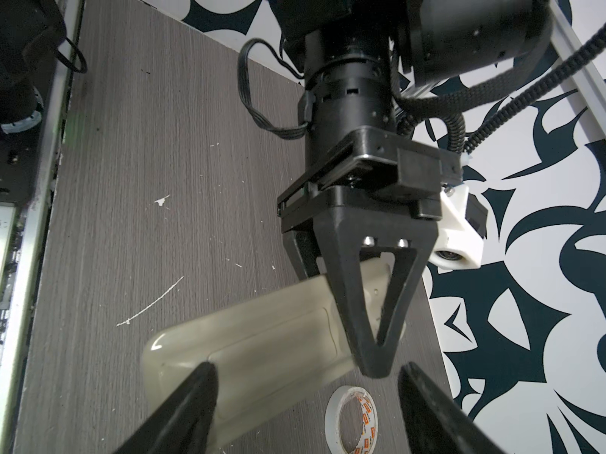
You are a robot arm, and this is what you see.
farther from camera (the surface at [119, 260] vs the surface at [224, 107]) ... the surface at [224, 107]
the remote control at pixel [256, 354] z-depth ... 11 centimeters
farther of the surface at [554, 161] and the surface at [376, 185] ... the surface at [554, 161]
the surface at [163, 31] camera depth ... 43 centimeters
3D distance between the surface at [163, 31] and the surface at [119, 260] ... 36 centimeters
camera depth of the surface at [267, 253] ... 41 centimeters
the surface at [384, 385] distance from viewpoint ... 47 centimeters
